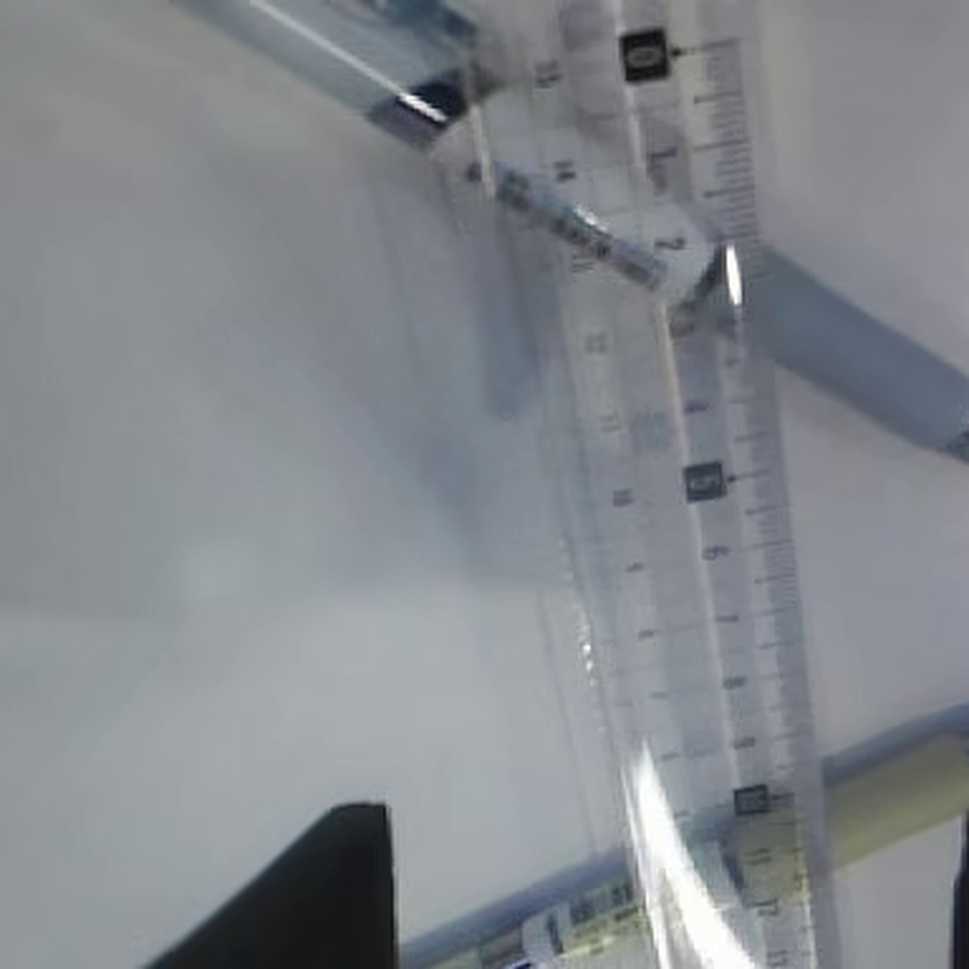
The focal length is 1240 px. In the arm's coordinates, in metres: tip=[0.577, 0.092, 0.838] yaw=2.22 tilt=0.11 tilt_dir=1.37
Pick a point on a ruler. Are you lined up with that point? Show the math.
Ruler: at (616, 114)
Where the gripper would land: (646, 623)
Gap right in the image ≈ -0.003 m
Gap up in the image ≈ 0.067 m
Image right, in the arm's axes = (cos(yaw), sin(yaw)) = (cos(2.22), sin(2.22)) = (-0.605, 0.797)
Image up, in the arm's axes = (-sin(yaw), cos(yaw)) = (-0.797, -0.605)
Move = gap right × image right + gap up × image up = -0.003 × (-0.605, 0.797) + 0.067 × (-0.797, -0.605) = (-0.052, -0.043) m
Goal = tip + move = (0.577, 0.092) + (-0.052, -0.043) = (0.525, 0.049) m
Distance to move = √((-0.052)² + (-0.043)²) = 0.067 m
Lined up (within 0.02 m)? 0.067 ≥ 0.02, so no
